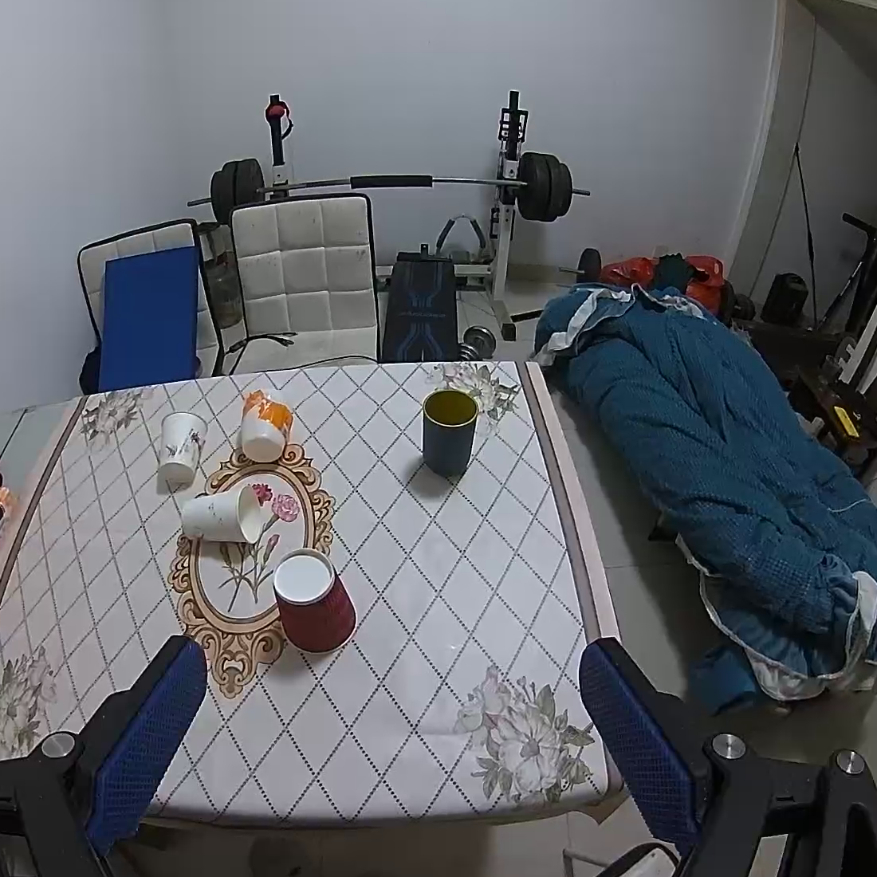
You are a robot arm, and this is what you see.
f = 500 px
<question>Is the red ribbed cup @ (314,601) under 10 cm across?</question>
<answer>yes</answer>
<question>To bring the white paper cup @ (223,515) to the diamond-pattern cloth @ (434,601), should the robot move it toward the left or the right side of the image?</question>
<answer>right</answer>
<question>Across the image, toward the orange-and-white cup @ (263,426), which way does the diamond-pattern cloth @ (434,601) need to go? Left or right?</question>
<answer>left</answer>
<question>Is the orange-and-white cup @ (263,426) too wide for a 10 cm grip?</question>
<answer>no</answer>
<question>With the orange-and-white cup @ (263,426) as the fixed target, is the diamond-pattern cloth @ (434,601) moved down or up in the image?</question>
<answer>up</answer>
<question>Say whether the red ribbed cup @ (314,601) appears up or down from the orange-and-white cup @ (263,426) in the image.</question>
<answer>down</answer>
